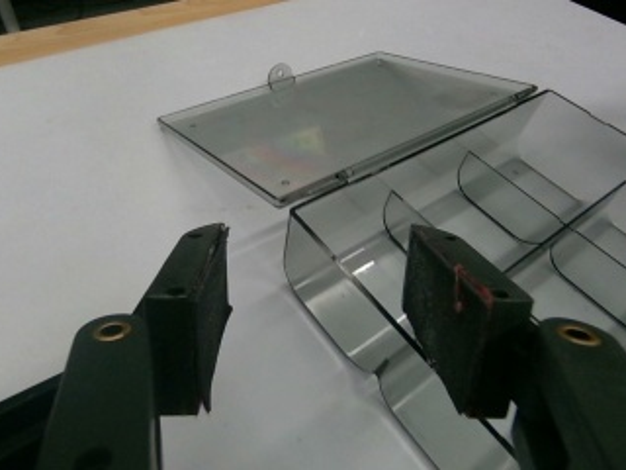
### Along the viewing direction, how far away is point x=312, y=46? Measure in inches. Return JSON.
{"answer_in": 12.9}

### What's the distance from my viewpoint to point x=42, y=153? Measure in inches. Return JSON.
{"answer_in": 8.4}

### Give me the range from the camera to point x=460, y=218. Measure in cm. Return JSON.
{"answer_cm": 23.3}

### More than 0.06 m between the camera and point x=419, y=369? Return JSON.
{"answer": true}

